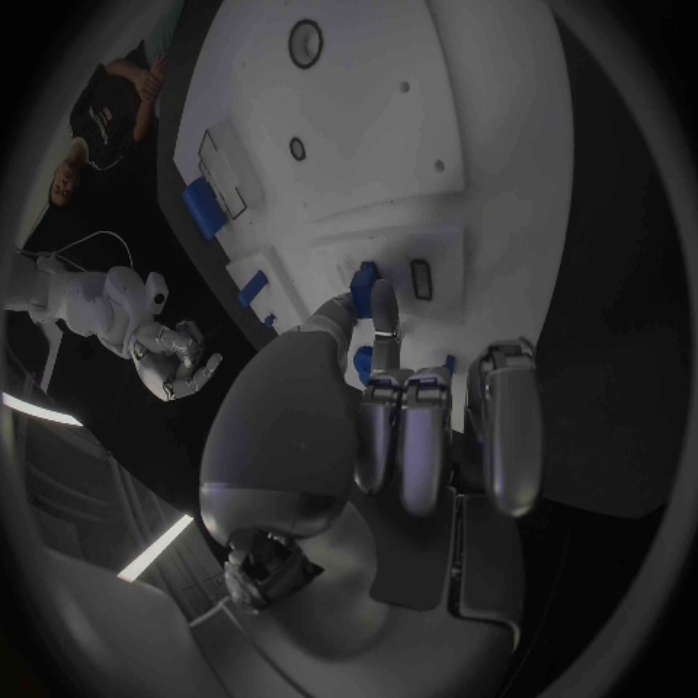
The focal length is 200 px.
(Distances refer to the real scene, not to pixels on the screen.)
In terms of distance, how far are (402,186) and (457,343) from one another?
100mm

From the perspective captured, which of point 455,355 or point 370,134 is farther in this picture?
point 455,355

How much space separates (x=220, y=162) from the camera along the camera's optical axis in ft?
0.375

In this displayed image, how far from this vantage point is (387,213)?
0.340 ft

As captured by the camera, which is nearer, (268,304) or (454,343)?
(454,343)

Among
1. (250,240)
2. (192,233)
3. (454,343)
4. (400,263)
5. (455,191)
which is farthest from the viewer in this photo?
(192,233)

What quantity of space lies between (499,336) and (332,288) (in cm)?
13.5

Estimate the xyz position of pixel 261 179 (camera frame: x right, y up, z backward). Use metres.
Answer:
(-0.078, 0.117, -0.133)

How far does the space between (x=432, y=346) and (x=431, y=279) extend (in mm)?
62

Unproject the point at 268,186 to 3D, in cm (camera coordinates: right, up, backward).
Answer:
(-7.0, 11.1, -13.5)

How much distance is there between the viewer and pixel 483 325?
0.113 meters

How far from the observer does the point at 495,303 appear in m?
0.098

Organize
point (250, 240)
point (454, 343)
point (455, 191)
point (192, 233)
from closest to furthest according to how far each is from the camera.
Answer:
point (455, 191) → point (454, 343) → point (250, 240) → point (192, 233)

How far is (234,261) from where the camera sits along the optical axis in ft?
0.821

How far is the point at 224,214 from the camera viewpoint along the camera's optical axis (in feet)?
0.624

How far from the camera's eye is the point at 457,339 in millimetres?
135

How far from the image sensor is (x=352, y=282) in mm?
122

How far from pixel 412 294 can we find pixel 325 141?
9.2 cm

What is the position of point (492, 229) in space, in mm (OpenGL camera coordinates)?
(70, 48, -75)

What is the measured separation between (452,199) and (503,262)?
0.038 m

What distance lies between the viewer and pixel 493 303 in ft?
0.324

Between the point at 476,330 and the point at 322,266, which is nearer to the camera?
the point at 476,330

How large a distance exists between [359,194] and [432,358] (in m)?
0.124
